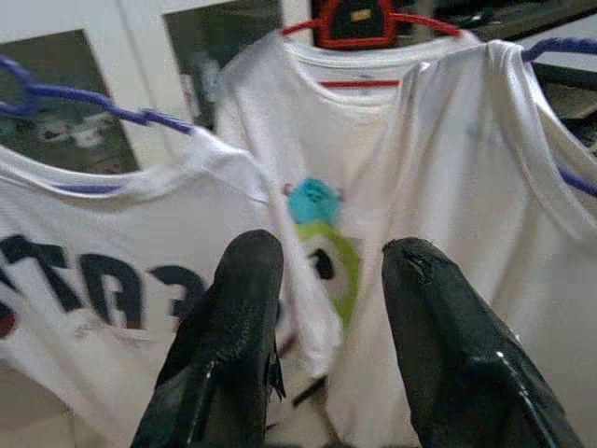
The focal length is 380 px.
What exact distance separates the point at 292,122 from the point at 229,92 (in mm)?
77

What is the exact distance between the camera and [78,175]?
260 millimetres

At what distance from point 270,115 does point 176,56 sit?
27.9cm

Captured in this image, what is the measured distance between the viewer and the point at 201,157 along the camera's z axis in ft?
0.807

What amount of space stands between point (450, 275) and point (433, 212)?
403 millimetres

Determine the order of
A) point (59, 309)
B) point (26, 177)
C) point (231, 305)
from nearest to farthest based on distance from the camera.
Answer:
1. point (231, 305)
2. point (26, 177)
3. point (59, 309)

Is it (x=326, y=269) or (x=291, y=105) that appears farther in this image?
(x=326, y=269)

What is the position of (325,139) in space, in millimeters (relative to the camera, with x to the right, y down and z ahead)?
(27, -97, 437)

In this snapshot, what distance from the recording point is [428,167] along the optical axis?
0.425 metres

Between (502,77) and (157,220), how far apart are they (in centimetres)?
33.2

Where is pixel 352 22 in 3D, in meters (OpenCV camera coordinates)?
(0.050, -0.201, 0.379)

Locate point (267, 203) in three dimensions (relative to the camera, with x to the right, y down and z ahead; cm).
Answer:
(-2.4, -1.5, 26.7)

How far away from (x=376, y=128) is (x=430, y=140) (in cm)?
5.9

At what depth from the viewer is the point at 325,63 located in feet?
1.272

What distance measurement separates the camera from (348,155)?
0.438 metres

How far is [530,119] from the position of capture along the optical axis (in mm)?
360

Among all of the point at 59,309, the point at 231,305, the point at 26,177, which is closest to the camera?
the point at 231,305

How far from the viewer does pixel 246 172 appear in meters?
0.252

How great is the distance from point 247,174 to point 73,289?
0.213 metres

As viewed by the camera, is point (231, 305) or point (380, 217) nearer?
point (231, 305)

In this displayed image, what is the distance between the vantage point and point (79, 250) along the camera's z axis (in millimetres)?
302

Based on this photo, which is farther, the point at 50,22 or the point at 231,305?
the point at 50,22

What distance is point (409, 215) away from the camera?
1.528 ft
